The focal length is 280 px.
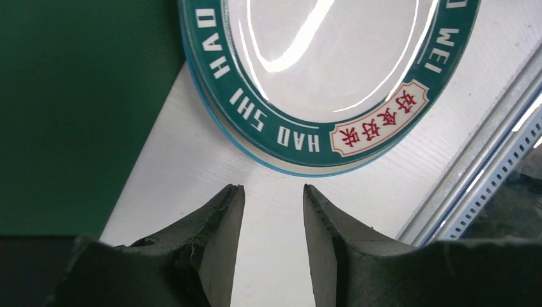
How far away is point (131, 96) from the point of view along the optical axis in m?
0.161

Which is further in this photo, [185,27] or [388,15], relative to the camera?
[388,15]

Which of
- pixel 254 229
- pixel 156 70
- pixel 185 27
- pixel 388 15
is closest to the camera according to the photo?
pixel 185 27

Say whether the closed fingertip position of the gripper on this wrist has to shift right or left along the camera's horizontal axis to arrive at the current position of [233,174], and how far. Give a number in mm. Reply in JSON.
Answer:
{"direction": "left", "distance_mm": 29}

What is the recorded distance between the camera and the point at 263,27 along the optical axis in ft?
0.555

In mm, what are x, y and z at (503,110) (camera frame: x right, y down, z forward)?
(255, -50, 306)

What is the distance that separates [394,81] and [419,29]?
4.2 centimetres

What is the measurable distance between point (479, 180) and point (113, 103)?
0.396 m

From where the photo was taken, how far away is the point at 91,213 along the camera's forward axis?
178 mm

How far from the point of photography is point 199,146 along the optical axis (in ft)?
0.618

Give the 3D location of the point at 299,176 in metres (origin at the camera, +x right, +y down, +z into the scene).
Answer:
(0.019, 0.016, 0.214)

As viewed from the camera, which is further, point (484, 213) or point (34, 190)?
point (484, 213)

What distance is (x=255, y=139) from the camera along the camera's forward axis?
17.5 cm

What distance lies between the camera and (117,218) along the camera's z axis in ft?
0.612

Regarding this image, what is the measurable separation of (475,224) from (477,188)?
6.9 cm

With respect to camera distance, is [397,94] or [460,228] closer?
[397,94]

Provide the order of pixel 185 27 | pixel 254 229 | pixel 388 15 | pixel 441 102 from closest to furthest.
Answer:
pixel 185 27
pixel 388 15
pixel 254 229
pixel 441 102

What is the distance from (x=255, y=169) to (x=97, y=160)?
0.340 ft

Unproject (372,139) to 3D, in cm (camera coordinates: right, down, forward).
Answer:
(7.5, -1.3, 21.2)

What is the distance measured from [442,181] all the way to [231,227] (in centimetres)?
28.8

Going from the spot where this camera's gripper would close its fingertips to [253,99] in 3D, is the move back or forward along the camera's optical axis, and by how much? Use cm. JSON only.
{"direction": "forward", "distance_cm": 2.4}

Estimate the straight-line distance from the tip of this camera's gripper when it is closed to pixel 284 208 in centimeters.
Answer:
9.3

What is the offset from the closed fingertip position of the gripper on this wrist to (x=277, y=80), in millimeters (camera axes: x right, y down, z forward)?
(4, -69, 37)

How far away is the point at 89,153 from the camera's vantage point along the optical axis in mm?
164

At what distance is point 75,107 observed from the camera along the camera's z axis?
15.3 cm

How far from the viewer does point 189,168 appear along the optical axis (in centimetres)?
19.2
